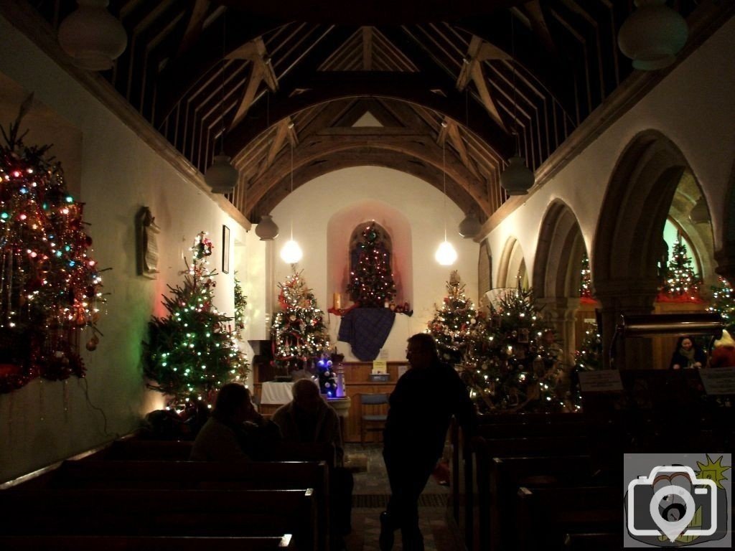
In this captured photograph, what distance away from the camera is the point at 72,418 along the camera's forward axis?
4.87 meters

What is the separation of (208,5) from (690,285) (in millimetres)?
9095

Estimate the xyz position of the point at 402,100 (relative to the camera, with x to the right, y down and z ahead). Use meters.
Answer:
(0.48, -2.42, 9.41)

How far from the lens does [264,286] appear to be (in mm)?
12406

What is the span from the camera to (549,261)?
30.2 ft

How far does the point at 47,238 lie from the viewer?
4234mm

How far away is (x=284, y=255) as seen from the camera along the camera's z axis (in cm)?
1073

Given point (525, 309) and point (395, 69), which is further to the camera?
point (395, 69)

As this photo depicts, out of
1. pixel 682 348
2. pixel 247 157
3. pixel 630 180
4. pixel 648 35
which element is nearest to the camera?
pixel 648 35

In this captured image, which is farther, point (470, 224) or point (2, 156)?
point (470, 224)

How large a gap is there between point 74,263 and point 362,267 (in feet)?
28.6

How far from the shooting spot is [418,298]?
13023 mm

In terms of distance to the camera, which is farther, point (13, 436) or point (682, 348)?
point (682, 348)

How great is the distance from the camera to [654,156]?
593cm

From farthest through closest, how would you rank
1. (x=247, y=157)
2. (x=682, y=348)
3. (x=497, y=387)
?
(x=247, y=157), (x=682, y=348), (x=497, y=387)

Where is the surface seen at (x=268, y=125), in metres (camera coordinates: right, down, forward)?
(-1.35, -2.05, 9.35)

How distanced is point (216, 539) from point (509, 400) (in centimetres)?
557

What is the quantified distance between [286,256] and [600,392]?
7912 millimetres

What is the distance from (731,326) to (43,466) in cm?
763

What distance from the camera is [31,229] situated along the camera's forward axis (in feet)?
13.3

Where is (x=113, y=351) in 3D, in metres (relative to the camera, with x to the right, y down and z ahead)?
(-2.09, 0.63, 5.62)

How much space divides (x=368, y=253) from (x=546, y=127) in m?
5.59

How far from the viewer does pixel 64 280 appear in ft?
14.5
